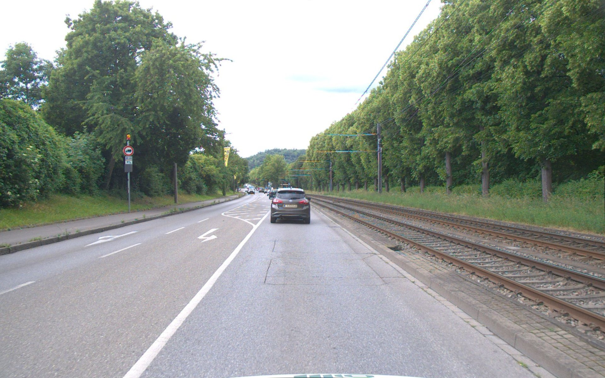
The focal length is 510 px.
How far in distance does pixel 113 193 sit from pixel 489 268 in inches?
1238

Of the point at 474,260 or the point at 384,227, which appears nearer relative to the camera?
the point at 474,260

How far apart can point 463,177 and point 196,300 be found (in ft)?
128

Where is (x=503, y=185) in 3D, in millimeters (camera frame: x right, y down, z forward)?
(12234, -14, 31735)

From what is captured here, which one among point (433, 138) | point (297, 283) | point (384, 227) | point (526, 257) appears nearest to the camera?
point (297, 283)

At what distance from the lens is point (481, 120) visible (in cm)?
3381

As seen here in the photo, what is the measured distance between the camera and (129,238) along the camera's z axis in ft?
53.4

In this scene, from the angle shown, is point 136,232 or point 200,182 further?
point 200,182

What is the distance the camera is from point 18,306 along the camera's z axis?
6.62 metres

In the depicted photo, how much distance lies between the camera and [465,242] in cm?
1481

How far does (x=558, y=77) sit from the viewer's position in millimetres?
24941

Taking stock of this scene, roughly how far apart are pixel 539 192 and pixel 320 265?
21820mm

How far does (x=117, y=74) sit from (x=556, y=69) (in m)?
27.9

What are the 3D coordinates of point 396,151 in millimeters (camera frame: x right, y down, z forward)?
(9996, -3698, 57341)

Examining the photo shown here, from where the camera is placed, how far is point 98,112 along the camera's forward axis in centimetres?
3307

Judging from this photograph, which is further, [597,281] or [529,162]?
[529,162]

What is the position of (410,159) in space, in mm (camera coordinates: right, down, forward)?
(10377, -2544, 51421)

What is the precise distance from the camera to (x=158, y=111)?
1433 inches

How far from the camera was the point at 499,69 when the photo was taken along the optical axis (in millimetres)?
27473

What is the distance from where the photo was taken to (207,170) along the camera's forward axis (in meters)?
72.4

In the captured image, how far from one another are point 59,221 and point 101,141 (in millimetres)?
12255

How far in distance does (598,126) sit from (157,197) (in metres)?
36.3

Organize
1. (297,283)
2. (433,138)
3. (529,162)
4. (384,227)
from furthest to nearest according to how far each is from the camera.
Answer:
(433,138) → (529,162) → (384,227) → (297,283)
